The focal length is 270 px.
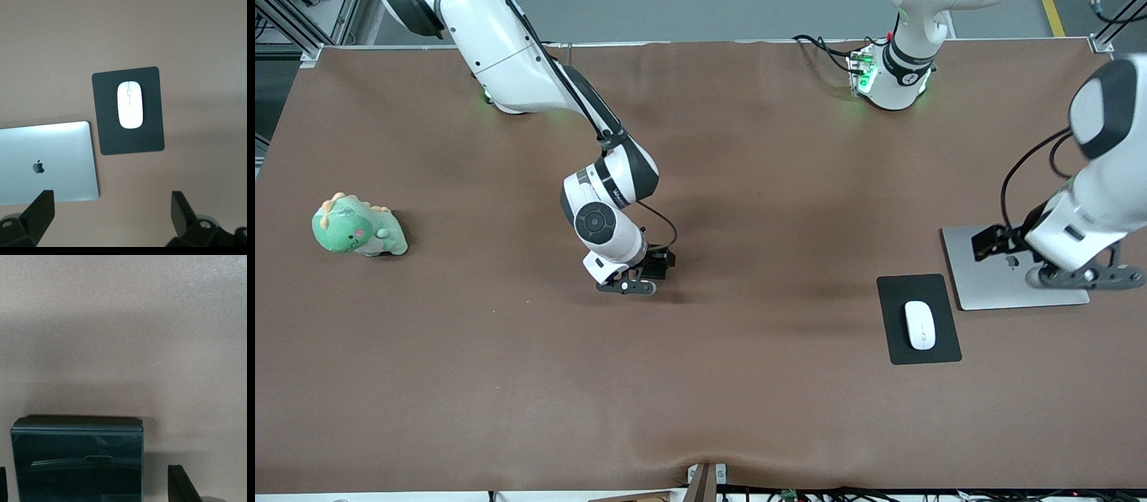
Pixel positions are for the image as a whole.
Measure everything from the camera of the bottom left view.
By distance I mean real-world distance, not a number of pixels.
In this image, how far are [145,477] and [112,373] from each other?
6.6 cm

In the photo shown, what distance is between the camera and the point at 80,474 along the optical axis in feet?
0.471

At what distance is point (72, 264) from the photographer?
134 mm

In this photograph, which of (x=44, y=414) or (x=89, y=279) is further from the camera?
(x=44, y=414)

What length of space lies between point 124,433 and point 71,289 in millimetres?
78

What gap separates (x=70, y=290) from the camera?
0.137 meters

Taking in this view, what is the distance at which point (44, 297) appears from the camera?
139 millimetres

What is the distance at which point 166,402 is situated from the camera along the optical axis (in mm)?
152

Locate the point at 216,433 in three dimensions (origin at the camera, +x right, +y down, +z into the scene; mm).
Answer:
(51, 30, 155)

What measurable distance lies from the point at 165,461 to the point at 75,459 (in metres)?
0.053

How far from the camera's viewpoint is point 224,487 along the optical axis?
16.5 centimetres

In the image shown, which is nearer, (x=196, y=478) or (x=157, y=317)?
(x=157, y=317)

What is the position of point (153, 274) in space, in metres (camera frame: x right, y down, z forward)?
(0.014, -0.051, 0.134)

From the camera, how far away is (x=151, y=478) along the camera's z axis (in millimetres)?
165

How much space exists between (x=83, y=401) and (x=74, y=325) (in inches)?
1.67

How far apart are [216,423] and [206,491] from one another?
0.044m

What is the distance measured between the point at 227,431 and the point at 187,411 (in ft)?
0.081

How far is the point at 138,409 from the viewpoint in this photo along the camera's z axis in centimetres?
15.4

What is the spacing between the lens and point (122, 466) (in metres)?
0.142

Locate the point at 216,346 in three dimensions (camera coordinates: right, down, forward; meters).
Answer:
(0.047, -0.016, 0.142)
